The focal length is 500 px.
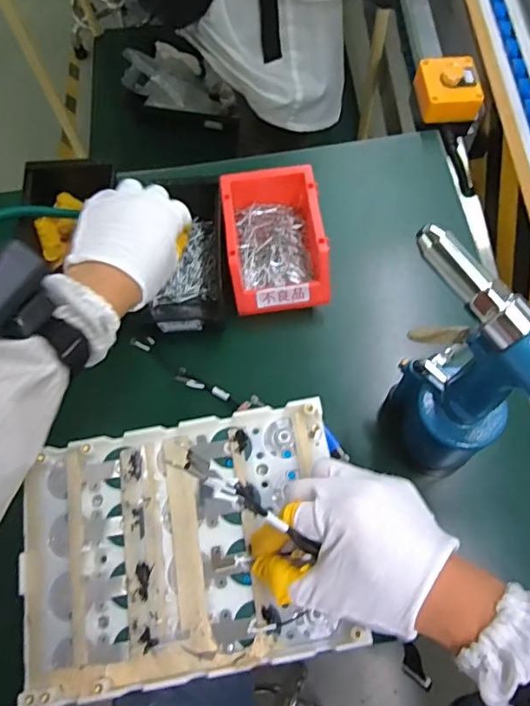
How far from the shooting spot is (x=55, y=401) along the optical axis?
36.5cm

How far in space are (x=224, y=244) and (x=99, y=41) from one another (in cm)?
183.2

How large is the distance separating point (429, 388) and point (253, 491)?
0.179 m

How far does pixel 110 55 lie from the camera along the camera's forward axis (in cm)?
204.5

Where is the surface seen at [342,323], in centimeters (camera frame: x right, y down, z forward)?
(12.5, -4.6, 81.1)

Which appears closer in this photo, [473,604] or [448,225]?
[473,604]

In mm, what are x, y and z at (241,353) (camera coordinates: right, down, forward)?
(-28, 1, 622)

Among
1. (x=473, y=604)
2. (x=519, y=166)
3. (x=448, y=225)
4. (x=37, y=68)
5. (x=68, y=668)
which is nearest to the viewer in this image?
(x=473, y=604)

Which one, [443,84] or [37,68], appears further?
[37,68]

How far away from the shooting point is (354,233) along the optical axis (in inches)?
30.63

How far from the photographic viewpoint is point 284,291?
1.904 ft

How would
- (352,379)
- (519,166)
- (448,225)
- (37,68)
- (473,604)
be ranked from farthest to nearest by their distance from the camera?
(37,68), (352,379), (448,225), (519,166), (473,604)

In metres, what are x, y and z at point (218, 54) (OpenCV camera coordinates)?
(-0.078, -0.506, 0.894)

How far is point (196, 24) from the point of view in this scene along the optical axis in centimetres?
88.4

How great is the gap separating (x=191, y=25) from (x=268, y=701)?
55.24 inches

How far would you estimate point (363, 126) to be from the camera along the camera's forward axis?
1.542 m

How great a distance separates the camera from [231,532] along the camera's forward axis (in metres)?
0.368

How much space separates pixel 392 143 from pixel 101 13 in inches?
75.15

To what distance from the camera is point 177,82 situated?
157.2cm

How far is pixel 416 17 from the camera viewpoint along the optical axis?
1.395m

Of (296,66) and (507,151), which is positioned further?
(296,66)

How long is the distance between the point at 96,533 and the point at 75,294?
0.178 meters

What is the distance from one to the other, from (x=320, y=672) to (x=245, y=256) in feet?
3.299
